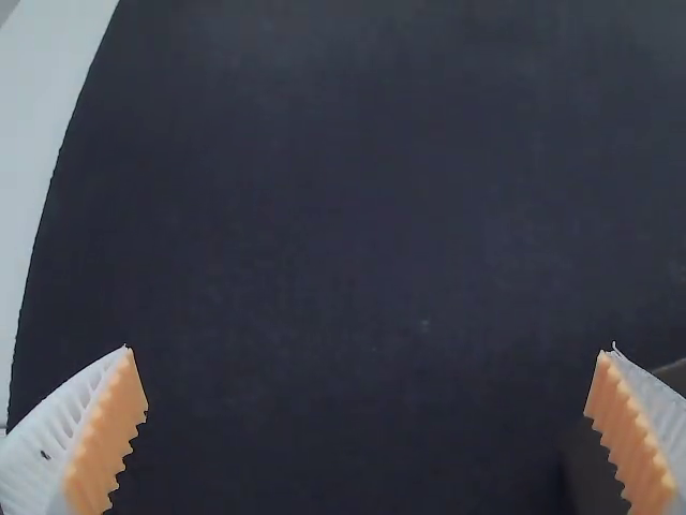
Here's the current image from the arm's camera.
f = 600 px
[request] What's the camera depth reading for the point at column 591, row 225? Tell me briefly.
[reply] About 39.0cm.
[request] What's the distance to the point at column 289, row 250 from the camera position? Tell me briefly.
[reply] I'd say 38.8cm.
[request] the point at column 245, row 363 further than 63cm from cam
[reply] no
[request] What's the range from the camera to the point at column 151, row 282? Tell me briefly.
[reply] 37.9cm or so.
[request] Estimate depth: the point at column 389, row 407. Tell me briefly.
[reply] It's about 32.2cm away.
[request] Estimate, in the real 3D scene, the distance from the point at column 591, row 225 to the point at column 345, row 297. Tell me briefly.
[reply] Around 17.8cm, point to point.
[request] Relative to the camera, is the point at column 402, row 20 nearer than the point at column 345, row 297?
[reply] no
